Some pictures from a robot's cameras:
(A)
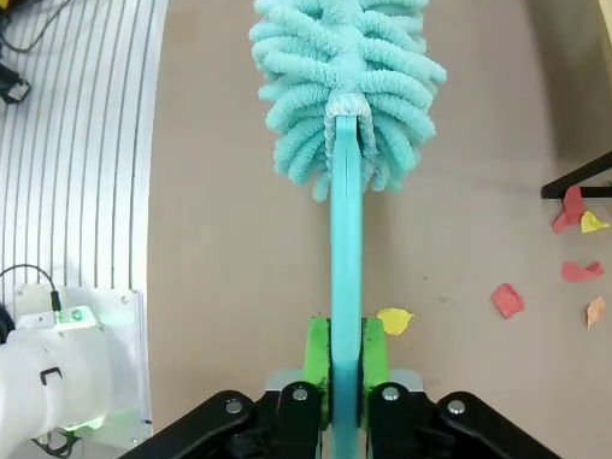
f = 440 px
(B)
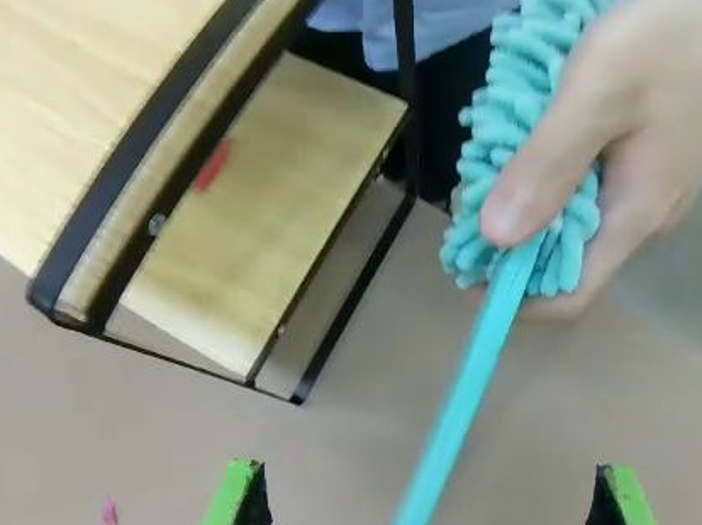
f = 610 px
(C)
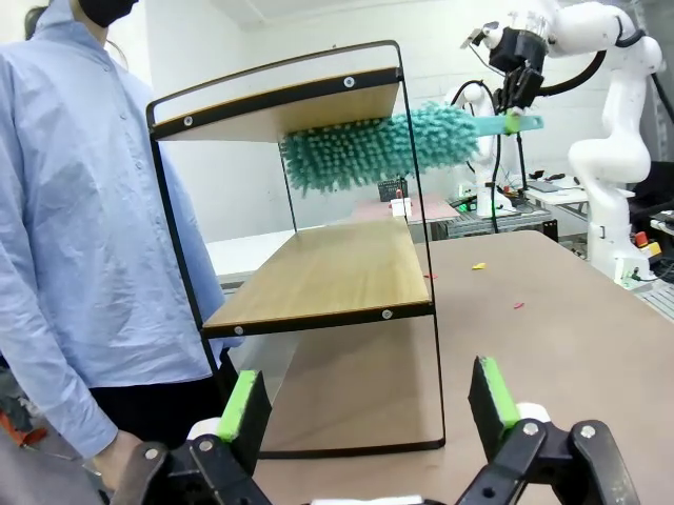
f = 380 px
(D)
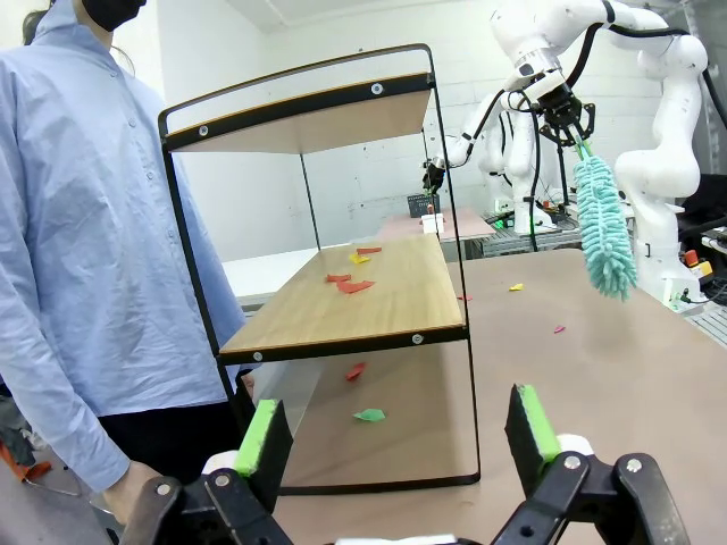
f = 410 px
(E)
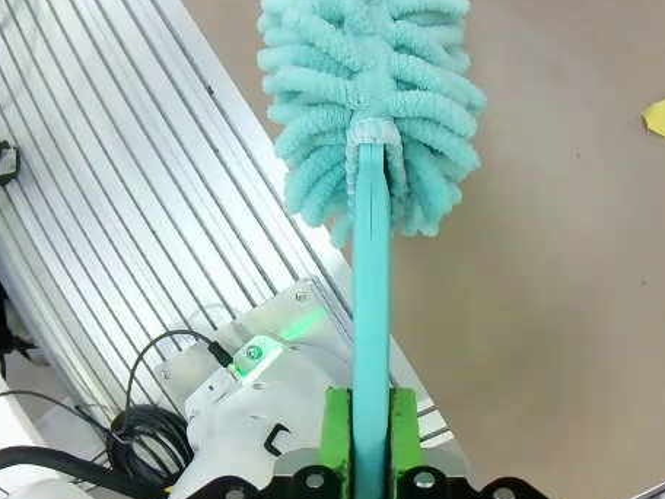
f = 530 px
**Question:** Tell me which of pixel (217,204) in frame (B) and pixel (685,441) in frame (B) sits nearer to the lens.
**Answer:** pixel (217,204) in frame (B)

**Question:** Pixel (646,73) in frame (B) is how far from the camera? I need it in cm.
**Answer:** approximately 16.3 centimetres

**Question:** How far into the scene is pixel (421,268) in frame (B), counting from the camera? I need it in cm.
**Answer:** approximately 51.4 centimetres

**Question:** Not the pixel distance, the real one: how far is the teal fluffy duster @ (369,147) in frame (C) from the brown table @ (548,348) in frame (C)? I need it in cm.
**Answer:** approximately 36.6 centimetres

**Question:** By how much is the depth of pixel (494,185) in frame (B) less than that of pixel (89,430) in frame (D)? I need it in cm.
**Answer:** 15.9 centimetres

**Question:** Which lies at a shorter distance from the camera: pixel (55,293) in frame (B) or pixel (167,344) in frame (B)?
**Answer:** pixel (55,293) in frame (B)

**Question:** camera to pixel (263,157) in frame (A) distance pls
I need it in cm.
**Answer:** approximately 41.9 centimetres

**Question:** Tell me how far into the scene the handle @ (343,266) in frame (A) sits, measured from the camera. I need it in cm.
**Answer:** approximately 12.6 centimetres

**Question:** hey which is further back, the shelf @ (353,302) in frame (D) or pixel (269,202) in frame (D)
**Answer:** pixel (269,202) in frame (D)

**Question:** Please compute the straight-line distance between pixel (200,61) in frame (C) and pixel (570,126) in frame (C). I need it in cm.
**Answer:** approximately 349.2 centimetres

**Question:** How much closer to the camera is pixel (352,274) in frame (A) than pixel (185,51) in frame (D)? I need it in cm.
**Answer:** 184.6 centimetres

